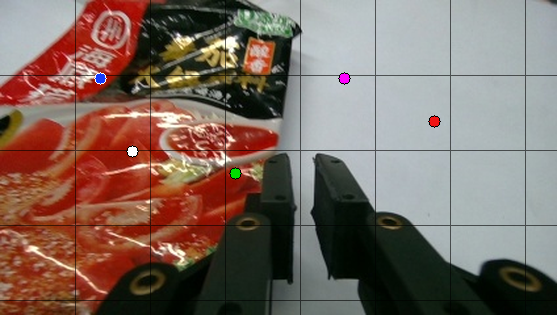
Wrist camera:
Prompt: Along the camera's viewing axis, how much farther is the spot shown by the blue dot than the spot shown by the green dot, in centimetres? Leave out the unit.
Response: 4.7

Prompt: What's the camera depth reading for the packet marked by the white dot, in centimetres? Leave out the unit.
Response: 10.2

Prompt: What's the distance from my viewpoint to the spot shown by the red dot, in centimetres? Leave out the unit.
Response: 19.2

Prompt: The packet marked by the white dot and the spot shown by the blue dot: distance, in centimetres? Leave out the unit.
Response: 7.9

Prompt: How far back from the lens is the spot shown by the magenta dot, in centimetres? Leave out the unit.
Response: 21.8

